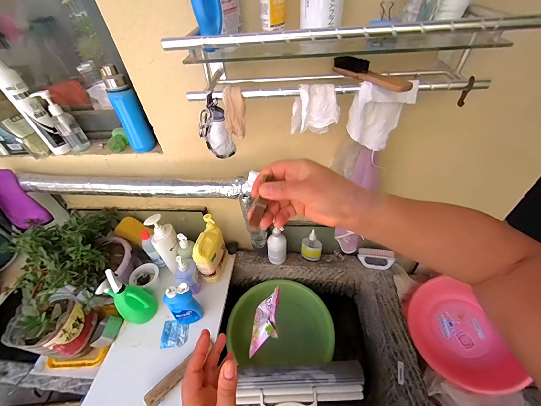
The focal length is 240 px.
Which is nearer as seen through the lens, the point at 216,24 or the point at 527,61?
the point at 216,24

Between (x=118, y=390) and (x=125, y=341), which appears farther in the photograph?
(x=125, y=341)

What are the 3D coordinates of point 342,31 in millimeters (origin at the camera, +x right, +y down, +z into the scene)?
(111, -266, 372)

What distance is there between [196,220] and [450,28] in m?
0.910

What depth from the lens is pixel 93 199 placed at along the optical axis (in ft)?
3.210

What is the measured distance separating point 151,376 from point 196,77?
84.9 cm

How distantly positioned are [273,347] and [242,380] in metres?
0.720

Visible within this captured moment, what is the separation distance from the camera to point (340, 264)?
993 millimetres

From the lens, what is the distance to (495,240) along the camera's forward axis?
280 millimetres

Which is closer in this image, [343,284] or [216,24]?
[216,24]

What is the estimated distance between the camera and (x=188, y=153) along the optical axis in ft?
2.470

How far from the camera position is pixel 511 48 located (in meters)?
0.634

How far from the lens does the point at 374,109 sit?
512 mm

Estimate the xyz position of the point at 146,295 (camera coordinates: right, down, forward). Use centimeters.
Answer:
(-43.6, 32.5, 84.4)

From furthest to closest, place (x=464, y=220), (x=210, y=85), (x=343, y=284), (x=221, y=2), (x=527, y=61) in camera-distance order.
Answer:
(x=343, y=284)
(x=527, y=61)
(x=210, y=85)
(x=221, y=2)
(x=464, y=220)

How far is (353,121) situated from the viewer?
0.522 meters

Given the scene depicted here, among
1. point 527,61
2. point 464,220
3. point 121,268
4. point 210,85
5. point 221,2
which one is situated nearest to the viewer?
point 464,220

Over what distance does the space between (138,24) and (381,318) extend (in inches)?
42.88

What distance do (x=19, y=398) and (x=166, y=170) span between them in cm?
134.2

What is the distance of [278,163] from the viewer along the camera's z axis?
300 mm

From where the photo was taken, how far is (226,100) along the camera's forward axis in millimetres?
502

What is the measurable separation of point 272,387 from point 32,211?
102.2 centimetres

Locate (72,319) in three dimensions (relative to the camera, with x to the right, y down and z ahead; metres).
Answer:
(-0.624, 0.366, 0.759)
